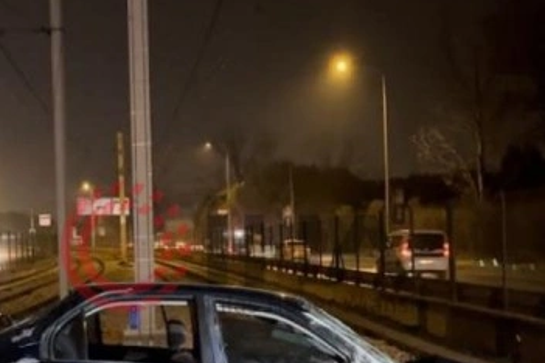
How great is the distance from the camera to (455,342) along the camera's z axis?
19471 mm

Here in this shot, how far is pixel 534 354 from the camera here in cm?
1559

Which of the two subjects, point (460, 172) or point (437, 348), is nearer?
point (437, 348)

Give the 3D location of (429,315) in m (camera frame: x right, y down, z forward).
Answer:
(3.11, 2.67, 22.08)

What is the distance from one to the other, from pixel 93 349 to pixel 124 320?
9.40 meters

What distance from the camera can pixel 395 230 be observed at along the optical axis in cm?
4181

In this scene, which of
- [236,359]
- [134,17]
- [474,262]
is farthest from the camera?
[474,262]

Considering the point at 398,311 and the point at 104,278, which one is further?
the point at 104,278

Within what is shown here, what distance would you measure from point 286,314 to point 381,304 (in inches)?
766

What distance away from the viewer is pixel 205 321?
7.40m

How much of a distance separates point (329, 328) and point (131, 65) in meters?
10.7

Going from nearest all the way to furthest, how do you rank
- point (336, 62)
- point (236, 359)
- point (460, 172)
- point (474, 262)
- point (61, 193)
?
point (236, 359) < point (61, 193) < point (336, 62) < point (474, 262) < point (460, 172)

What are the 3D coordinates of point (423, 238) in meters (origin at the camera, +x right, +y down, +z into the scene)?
(4.91, 1.86, 36.43)

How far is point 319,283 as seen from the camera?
34681 millimetres

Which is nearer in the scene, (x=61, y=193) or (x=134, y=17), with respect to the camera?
(x=134, y=17)

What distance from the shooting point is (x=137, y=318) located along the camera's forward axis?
14.7 metres

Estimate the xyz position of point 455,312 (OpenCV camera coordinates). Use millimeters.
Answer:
(3236, 2320, 19674)

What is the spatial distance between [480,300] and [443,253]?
42.6 feet

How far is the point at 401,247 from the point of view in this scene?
118 ft

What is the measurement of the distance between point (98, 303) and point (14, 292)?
39.7 metres

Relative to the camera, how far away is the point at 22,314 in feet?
100

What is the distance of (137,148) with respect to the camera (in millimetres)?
17382

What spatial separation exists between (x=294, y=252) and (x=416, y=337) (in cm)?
2475
